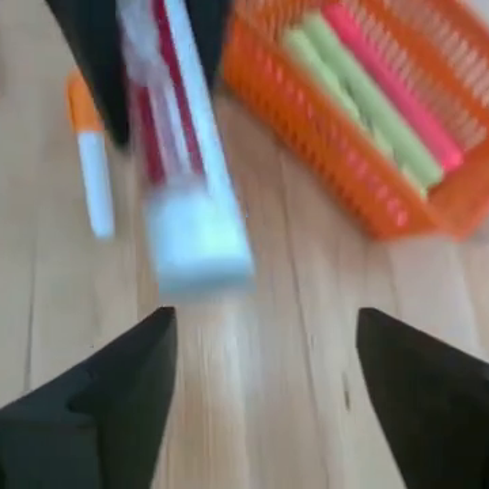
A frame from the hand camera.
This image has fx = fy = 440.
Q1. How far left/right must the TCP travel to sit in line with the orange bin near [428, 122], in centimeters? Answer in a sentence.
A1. Centering the tool tip on the orange bin near [428, 122] calls for a sideways translation of 10.0 cm right.

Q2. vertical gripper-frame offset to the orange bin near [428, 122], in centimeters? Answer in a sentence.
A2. Relative to where the jaws point in the wrist view, the orange bin near [428, 122] is 3.5 cm up.

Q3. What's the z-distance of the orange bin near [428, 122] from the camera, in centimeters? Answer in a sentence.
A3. The orange bin near [428, 122] has a depth from the camera of 24.0 cm.

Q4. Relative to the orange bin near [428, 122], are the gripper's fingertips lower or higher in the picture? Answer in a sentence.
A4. The gripper's fingertips are lower in the picture.

